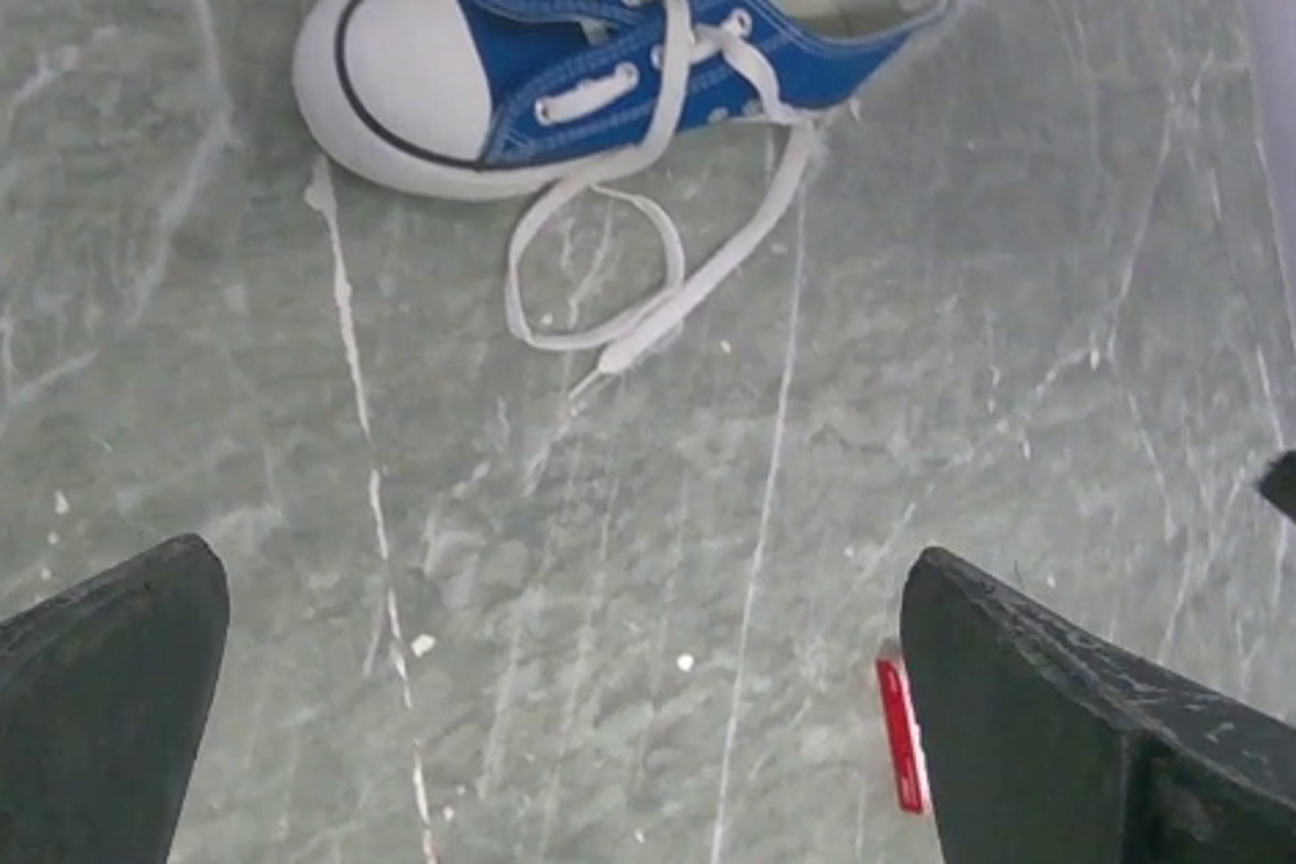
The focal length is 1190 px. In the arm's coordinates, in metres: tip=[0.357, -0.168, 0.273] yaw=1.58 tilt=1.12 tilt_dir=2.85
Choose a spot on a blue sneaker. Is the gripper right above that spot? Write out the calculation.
Blue sneaker: pixel (602, 53)
Where the gripper would land: (151, 571)
Offset right in the picture ≈ 0.128 m
Offset up in the picture ≈ 0.182 m
Picture right, in the arm's axes = (cos(yaw), sin(yaw)) = (cos(1.58), sin(1.58)) = (-0.009, 1.000)
Picture up, in the arm's axes = (-sin(yaw), cos(yaw)) = (-1.000, -0.009)
Move = offset right × picture right + offset up × picture up = 0.128 × (-0.009, 1.000) + 0.182 × (-1.000, -0.009) = (-0.183, 0.126) m
New position = tip + move = (0.357, -0.168) + (-0.183, 0.126) = (0.174, -0.042) m
Distance to move = √((-0.183)² + 0.126²) = 0.222 m
Lined up (within 0.02 m)? 0.222 ≥ 0.02, so no
